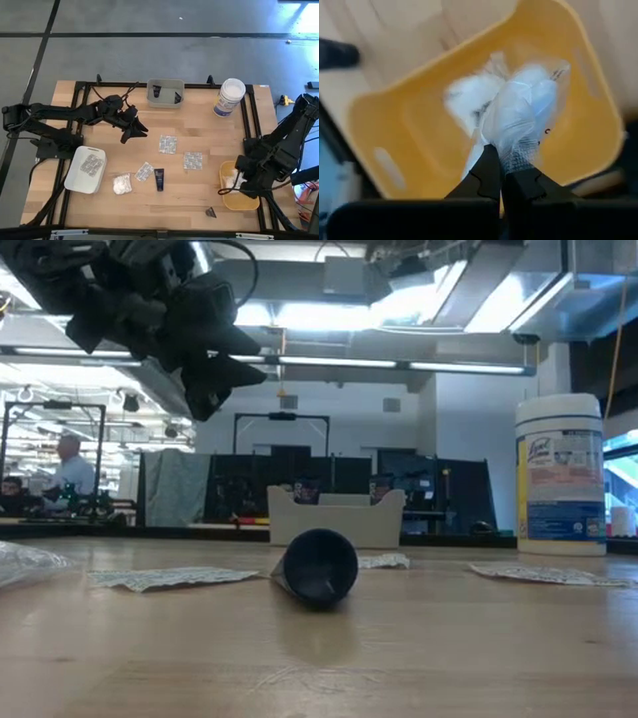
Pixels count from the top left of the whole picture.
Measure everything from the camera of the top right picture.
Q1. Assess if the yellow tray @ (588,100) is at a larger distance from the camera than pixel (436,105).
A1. No

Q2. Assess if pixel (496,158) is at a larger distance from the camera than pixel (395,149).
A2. No

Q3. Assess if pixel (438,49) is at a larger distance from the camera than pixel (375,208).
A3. Yes

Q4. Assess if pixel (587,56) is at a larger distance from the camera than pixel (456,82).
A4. No

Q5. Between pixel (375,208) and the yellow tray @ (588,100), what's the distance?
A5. 19.1cm

